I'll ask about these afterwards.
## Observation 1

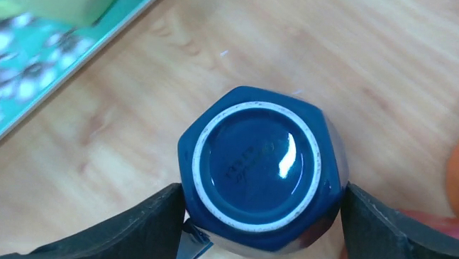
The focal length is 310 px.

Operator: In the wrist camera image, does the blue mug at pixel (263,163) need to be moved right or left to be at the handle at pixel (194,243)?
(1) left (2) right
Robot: (1)
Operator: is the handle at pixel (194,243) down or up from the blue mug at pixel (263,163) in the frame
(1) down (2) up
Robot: (1)
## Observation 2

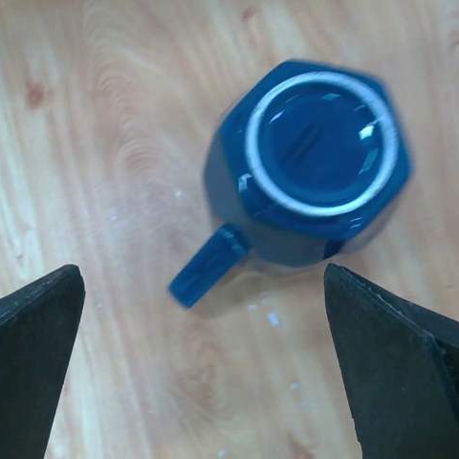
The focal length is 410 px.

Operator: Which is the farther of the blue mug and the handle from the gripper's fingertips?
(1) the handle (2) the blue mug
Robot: (2)
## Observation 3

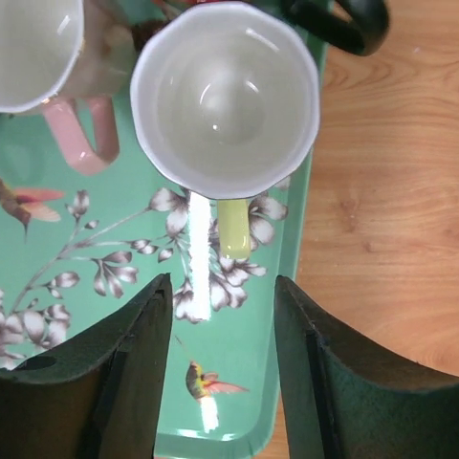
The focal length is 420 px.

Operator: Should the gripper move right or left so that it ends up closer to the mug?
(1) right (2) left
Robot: (2)
